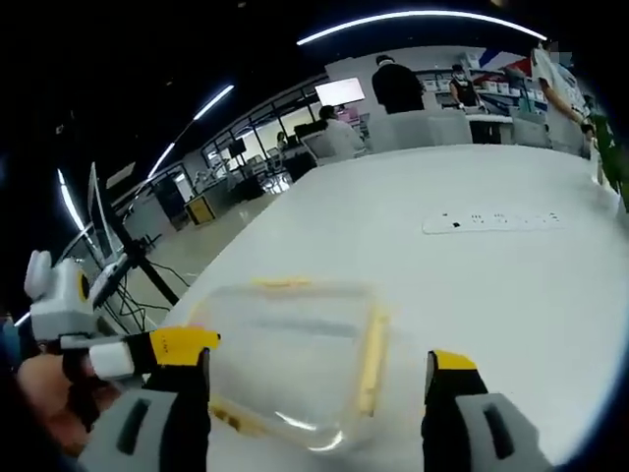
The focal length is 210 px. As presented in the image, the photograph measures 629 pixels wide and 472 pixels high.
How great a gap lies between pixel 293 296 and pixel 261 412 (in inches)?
5.87

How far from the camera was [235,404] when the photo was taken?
5.91 inches

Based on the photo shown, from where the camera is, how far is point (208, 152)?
5.20 meters

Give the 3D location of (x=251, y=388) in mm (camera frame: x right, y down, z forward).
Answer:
(-63, 132, 164)

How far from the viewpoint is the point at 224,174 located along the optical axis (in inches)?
186.81

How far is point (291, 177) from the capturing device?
165.52 inches

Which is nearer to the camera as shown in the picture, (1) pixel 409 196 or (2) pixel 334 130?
(1) pixel 409 196

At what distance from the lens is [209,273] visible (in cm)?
41.1

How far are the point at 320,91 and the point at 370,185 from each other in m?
2.42

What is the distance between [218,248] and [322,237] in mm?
2851

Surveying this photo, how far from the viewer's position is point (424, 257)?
227 millimetres

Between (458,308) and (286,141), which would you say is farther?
(286,141)

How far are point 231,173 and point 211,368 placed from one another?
5461mm

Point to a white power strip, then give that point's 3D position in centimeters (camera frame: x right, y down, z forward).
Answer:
(491,222), at (25.5, -4.4, 21.7)

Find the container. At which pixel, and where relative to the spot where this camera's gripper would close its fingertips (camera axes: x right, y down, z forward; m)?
(285,359), offset (-0.041, 0.049, 0.056)

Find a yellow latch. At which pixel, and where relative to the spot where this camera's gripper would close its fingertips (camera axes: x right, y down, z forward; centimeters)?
[372,346], offset (3.9, 2.7, 3.7)

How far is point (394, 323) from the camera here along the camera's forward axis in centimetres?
17.6

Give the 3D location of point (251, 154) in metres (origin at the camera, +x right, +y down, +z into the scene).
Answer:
(-1.861, -2.825, 5.250)

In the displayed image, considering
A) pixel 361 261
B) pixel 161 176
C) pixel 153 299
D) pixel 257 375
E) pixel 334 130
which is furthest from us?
pixel 161 176

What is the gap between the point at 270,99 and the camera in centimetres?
444.9
